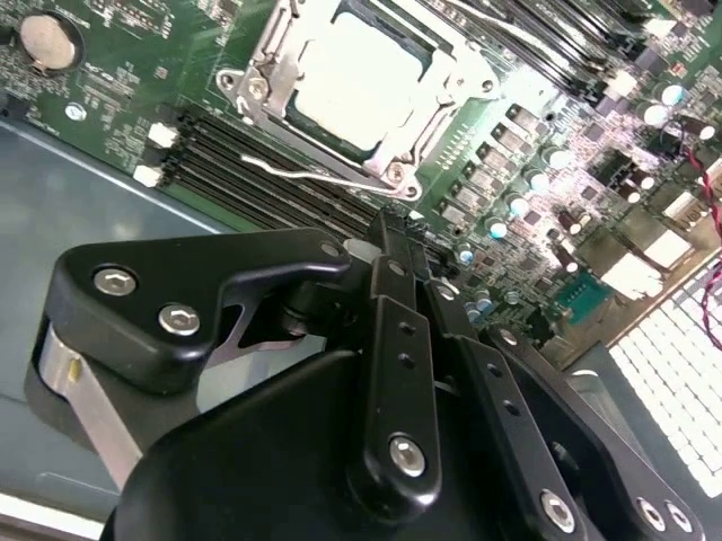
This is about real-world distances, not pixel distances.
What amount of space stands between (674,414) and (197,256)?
0.613 feet

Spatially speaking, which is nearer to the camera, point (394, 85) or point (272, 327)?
point (272, 327)

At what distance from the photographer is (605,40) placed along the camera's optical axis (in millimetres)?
174

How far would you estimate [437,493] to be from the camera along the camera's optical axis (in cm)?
6.1

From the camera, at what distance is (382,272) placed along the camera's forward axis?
11.5 centimetres

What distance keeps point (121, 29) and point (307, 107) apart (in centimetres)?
8.0

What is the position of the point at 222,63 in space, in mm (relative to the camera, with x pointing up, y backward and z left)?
(85, -184, 56)

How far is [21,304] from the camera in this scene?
0.891 feet

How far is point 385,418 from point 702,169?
0.186m

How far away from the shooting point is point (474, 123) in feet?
0.642

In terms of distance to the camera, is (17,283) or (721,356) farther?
(17,283)

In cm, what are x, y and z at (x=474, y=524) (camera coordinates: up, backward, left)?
(-3.7, -6.5, -1.7)

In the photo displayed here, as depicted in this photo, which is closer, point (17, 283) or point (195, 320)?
point (195, 320)

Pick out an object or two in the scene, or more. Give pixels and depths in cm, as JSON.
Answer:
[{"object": "green motherboard", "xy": [103, 79], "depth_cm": 18.7}]

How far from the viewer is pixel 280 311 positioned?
108 millimetres

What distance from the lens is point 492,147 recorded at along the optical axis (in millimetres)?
199

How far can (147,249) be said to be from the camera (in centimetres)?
8.3

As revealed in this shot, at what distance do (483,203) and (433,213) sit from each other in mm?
24
